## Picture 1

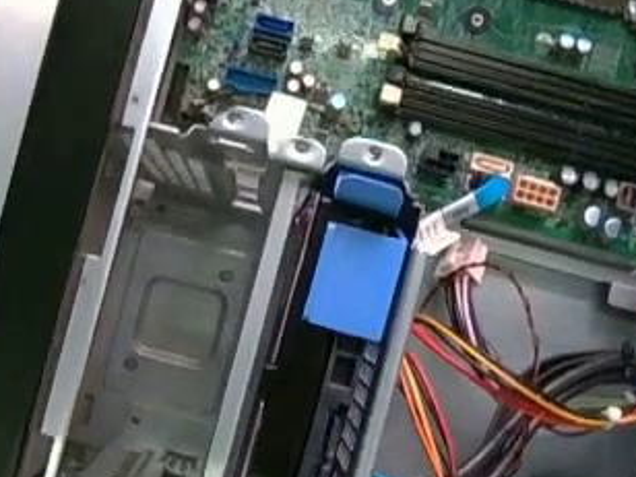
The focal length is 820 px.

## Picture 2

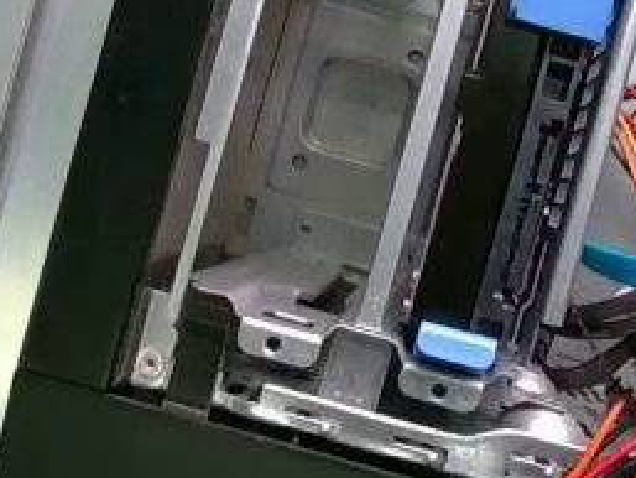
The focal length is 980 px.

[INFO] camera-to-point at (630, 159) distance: 282 millimeters.
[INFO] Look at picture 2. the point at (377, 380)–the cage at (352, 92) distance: 169 millimeters.
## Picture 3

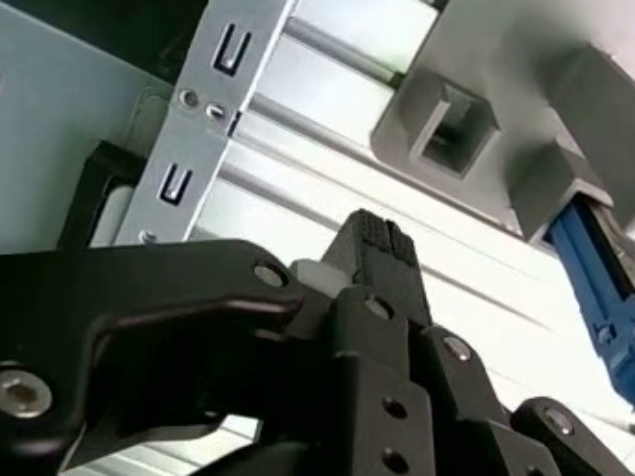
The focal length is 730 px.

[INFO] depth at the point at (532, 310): 405 millimeters.
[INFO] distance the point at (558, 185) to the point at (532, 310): 99 millimeters.
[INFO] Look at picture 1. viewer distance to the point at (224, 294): 356 millimeters.
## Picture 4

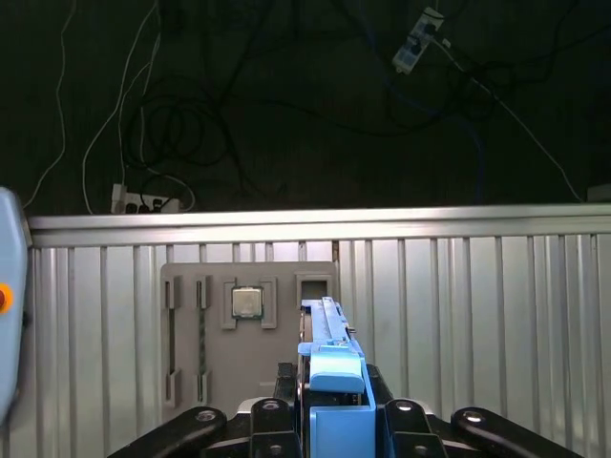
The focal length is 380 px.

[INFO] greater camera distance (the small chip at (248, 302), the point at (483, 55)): The point at (483, 55).
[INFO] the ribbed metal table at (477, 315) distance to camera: 459 millimeters.
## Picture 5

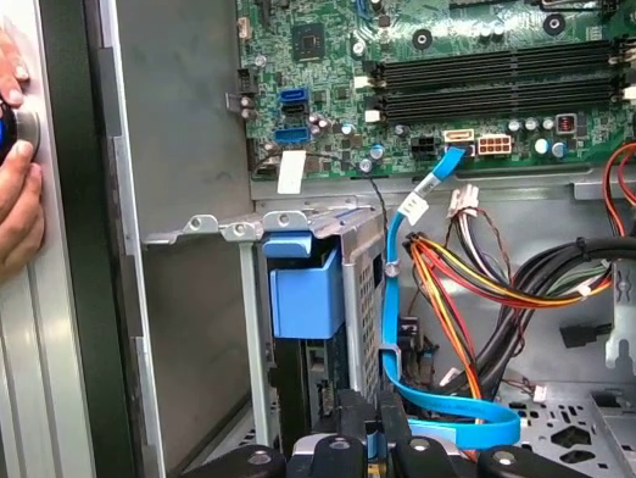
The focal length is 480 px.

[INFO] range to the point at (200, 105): 279 millimeters.
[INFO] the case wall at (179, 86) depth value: 260 millimeters.
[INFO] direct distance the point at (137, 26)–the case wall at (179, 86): 38 millimeters.
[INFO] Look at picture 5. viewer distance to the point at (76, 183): 180 millimeters.
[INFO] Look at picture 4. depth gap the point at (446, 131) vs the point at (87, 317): 860 millimeters.
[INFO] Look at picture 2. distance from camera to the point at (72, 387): 198 millimeters.
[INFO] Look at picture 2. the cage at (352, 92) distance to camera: 358 millimeters.
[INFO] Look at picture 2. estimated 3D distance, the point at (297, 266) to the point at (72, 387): 129 millimeters.
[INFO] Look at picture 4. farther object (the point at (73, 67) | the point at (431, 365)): The point at (73, 67).
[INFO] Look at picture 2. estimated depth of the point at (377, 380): 211 millimeters.
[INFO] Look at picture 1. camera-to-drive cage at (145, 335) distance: 352 millimeters.
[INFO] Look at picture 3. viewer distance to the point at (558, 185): 330 millimeters.
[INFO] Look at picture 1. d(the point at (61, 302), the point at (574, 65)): 258 millimeters.
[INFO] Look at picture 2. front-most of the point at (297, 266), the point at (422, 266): The point at (422, 266).
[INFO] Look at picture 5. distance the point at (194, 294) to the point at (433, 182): 141 millimeters.
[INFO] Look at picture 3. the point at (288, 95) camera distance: 356 millimeters.
